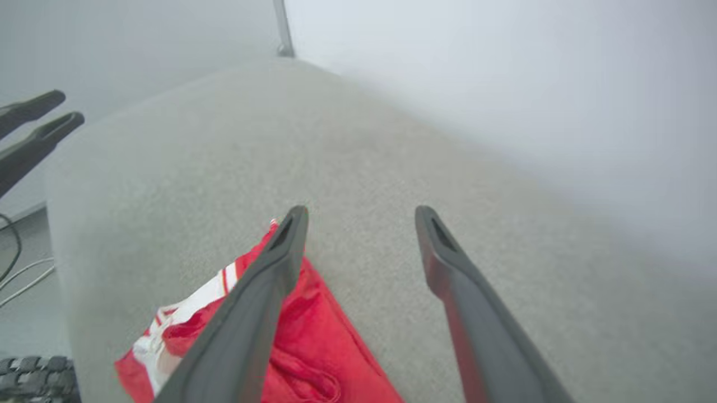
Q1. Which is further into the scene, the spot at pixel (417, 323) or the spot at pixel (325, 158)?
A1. spot at pixel (325, 158)

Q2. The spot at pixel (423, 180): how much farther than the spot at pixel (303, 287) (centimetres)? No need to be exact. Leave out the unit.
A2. 10

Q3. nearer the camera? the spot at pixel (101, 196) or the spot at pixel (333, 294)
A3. spot at pixel (333, 294)

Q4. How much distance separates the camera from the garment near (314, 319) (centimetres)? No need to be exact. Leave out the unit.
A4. 23

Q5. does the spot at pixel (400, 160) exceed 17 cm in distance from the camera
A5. yes

